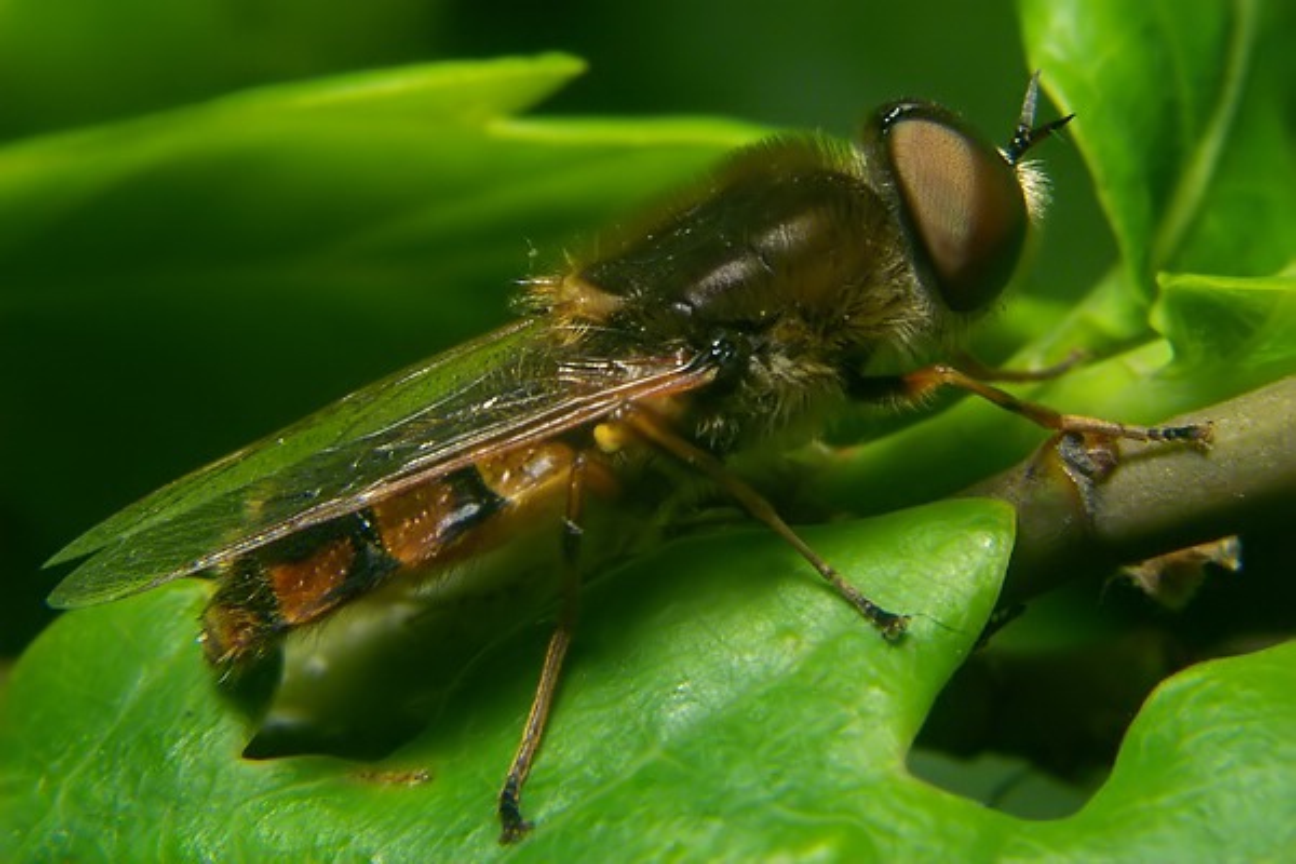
Measured from the camera, the fly is 31 mm away.
